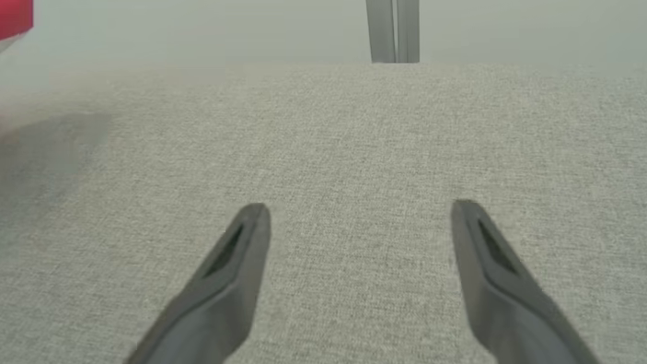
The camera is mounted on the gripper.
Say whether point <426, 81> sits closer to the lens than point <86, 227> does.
No
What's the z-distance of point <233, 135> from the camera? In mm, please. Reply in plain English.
From where the picture was taken, point <233, 135> is about 303 mm away.
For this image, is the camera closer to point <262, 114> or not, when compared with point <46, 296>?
No
